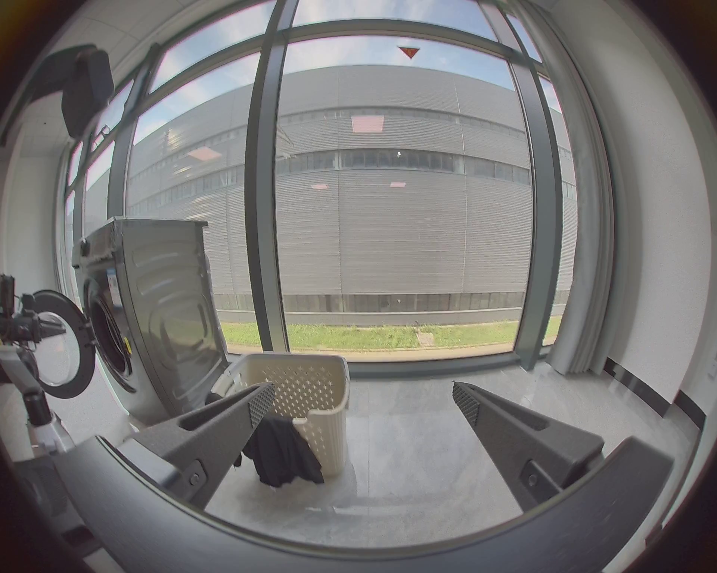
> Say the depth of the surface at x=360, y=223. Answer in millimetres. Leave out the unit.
881
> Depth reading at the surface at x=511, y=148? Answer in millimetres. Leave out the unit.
738
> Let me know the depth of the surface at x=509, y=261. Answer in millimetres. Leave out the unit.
903
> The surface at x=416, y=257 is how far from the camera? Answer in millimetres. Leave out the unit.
916
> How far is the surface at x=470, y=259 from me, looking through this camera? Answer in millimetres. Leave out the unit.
908
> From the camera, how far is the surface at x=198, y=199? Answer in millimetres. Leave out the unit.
843
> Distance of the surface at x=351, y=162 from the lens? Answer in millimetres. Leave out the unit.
802
